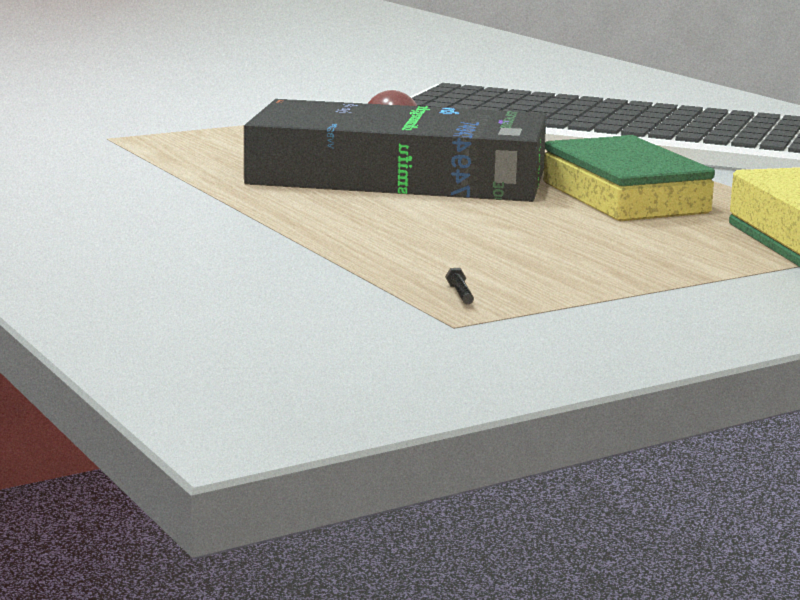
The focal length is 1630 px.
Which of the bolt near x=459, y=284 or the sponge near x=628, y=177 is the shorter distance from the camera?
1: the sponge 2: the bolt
2
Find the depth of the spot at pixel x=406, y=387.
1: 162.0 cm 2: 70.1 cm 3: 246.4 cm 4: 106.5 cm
2
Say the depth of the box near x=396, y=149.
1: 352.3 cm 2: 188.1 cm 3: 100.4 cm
3
